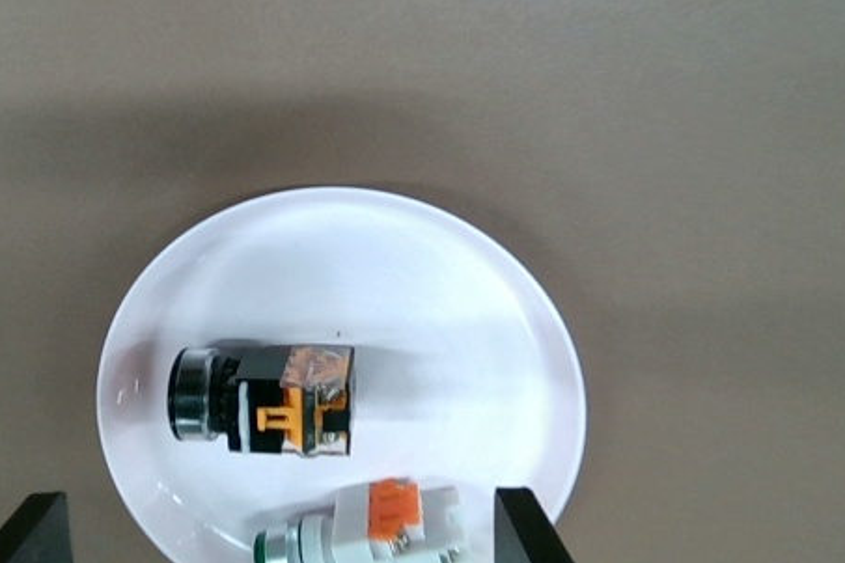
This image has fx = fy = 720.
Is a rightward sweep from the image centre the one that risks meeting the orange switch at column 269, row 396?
no
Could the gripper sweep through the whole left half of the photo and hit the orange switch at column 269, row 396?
yes
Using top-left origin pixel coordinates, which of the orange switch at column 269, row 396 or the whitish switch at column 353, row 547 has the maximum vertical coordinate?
the whitish switch
